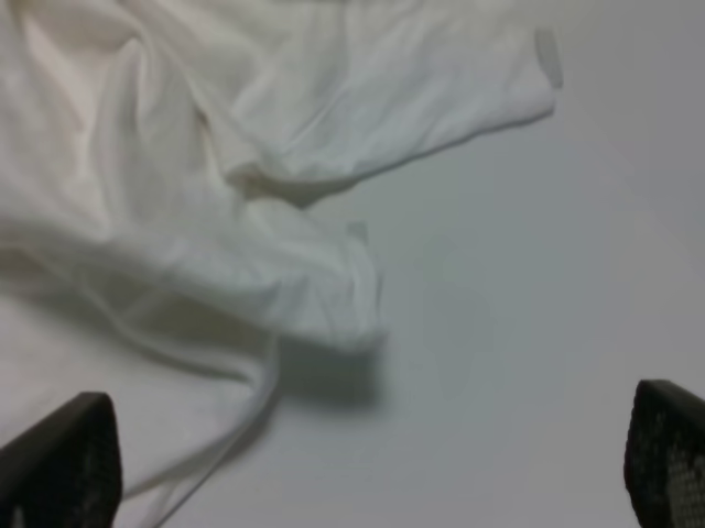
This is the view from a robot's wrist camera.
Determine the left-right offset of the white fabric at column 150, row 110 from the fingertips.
0.077 meters left to line up with the white fabric at column 150, row 110.

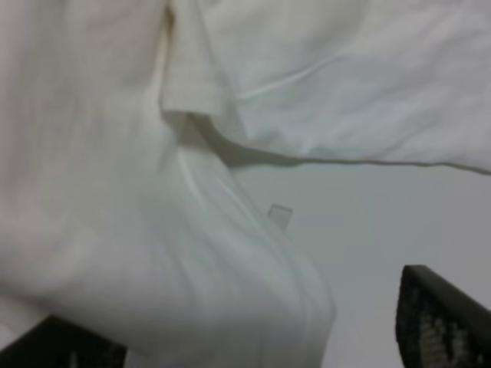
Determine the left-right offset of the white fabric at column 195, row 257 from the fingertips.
0.019 meters left to line up with the white fabric at column 195, row 257.

